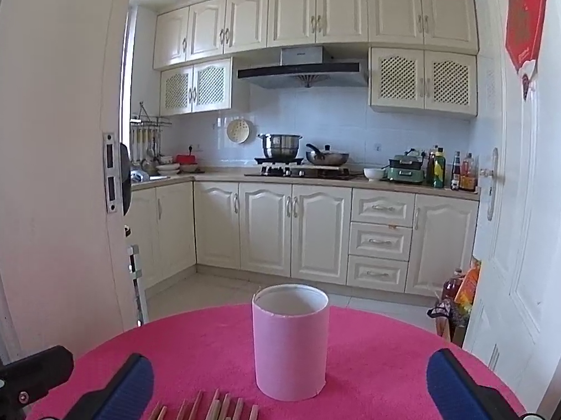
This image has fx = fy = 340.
Which side should I shove the red paper sign from, left or right, so it slides out of the frame across the closer side edge?

left

Gust hitting the red paper sign on its outward-facing side: would it move right or left in the photo?

left

